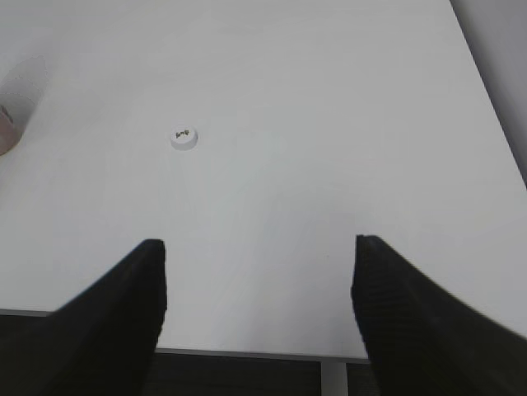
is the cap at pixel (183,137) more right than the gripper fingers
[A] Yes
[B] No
B
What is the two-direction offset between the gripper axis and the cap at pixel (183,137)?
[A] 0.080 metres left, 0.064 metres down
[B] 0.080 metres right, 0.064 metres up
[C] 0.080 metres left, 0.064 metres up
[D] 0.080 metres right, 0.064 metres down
A
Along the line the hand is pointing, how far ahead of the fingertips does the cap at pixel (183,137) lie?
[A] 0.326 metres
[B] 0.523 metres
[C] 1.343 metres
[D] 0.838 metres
A
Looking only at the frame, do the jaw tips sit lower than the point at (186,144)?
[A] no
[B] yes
B
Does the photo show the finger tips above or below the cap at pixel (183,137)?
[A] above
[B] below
B
